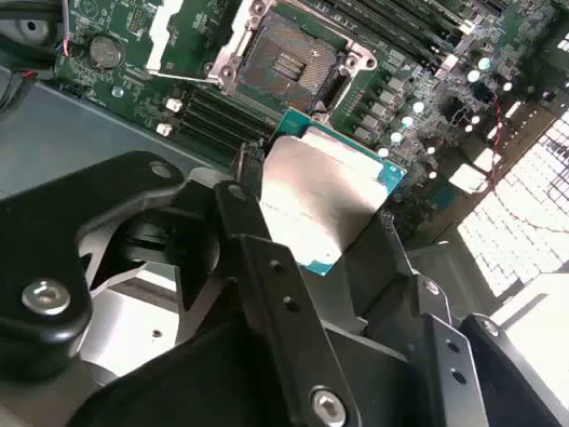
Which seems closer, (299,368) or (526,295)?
(299,368)

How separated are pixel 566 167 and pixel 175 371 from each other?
27.1cm

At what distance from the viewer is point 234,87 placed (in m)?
0.30

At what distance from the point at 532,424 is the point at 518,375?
0.035ft

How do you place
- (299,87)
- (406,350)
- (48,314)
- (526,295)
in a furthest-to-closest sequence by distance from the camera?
(299,87), (526,295), (406,350), (48,314)

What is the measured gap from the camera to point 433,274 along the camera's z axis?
295 millimetres

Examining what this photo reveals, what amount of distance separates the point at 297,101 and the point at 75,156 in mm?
152

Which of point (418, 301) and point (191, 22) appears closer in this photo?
point (418, 301)

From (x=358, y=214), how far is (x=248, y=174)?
45 mm

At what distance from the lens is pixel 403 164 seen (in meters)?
0.34

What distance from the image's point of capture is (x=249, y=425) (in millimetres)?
63

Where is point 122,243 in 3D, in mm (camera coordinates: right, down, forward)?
(-40, 7, 104)

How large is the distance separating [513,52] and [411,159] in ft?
0.32

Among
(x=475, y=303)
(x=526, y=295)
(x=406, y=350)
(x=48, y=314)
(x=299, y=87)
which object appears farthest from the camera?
(x=299, y=87)

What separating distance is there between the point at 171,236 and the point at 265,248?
3.0 centimetres

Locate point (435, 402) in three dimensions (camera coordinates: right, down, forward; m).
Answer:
(0.027, 0.034, 0.075)

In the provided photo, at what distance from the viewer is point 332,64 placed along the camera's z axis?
29.2 centimetres

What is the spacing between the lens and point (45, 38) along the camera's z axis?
0.30 meters

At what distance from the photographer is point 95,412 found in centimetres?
5.6

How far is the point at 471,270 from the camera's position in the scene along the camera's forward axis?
290mm

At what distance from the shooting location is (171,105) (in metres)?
0.29

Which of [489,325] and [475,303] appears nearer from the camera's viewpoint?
[489,325]

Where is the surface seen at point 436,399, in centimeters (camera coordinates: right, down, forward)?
(2.7, 3.3, 7.5)
